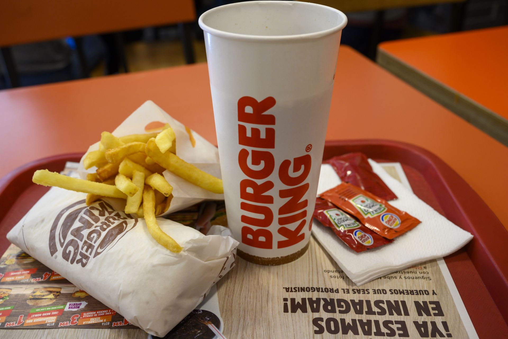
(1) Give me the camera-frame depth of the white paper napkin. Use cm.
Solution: 42.6 cm
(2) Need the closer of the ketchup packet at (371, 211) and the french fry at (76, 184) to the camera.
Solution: the french fry
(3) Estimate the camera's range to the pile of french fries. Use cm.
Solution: 39.5 cm
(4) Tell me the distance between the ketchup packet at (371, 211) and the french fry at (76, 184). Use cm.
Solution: 24.8 cm
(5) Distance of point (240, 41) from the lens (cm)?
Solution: 32.0 cm
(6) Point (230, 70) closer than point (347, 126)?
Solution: yep
